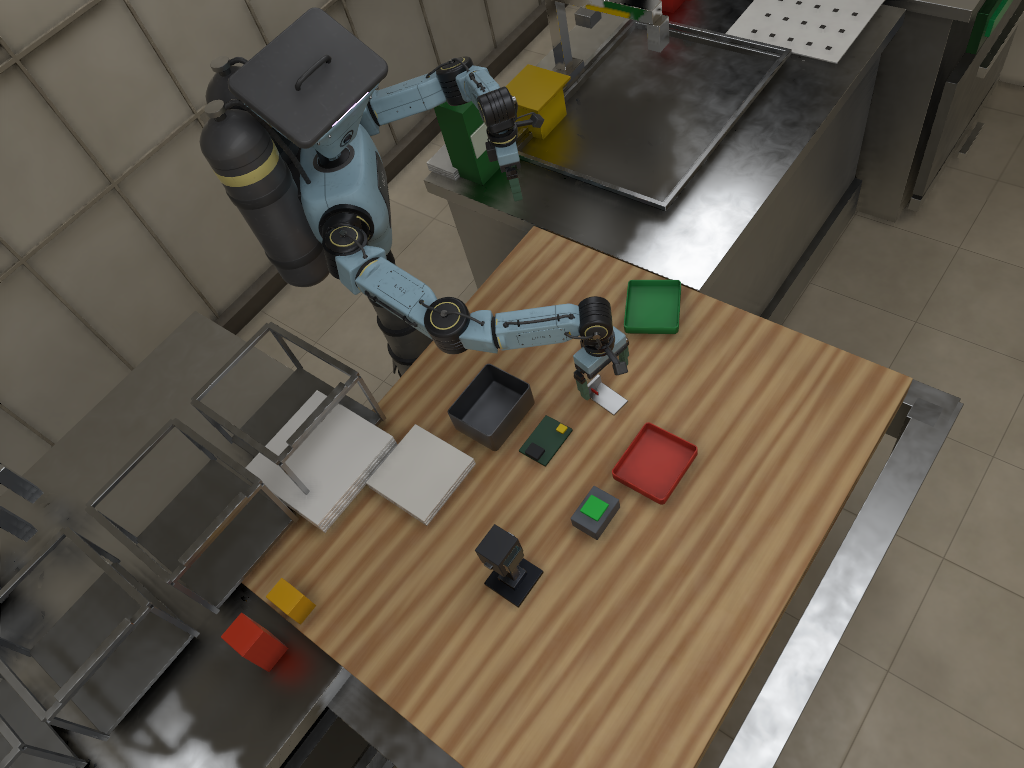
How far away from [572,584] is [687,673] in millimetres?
278

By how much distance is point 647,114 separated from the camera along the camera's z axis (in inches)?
94.72

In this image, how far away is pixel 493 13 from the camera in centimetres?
402.2

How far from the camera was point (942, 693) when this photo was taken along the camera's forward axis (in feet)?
7.25

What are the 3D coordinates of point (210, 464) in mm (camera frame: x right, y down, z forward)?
(-731, 195, 1937)

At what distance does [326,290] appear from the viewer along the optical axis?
3523 millimetres

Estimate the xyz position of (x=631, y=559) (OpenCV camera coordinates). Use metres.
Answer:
(0.244, 0.358, 1.629)

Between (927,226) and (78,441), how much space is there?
3026mm

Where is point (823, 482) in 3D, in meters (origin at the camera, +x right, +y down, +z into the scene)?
(0.640, 0.202, 1.643)

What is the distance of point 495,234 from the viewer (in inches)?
97.54

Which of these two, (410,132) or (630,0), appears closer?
(630,0)

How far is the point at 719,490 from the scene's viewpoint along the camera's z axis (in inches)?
65.97

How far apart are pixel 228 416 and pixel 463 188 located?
0.94 metres

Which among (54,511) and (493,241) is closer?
(54,511)

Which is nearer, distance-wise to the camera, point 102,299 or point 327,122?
point 327,122

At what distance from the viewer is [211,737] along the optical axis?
1.61 meters

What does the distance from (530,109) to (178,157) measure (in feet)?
4.75

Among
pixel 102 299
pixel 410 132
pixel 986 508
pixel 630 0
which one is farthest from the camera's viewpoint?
pixel 410 132

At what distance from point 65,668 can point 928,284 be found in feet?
9.69

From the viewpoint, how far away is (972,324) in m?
2.83

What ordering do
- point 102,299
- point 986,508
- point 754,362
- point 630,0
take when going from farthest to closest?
point 102,299 > point 986,508 > point 630,0 > point 754,362

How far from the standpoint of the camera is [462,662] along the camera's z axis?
1.58 meters

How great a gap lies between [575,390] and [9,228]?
199.0 cm
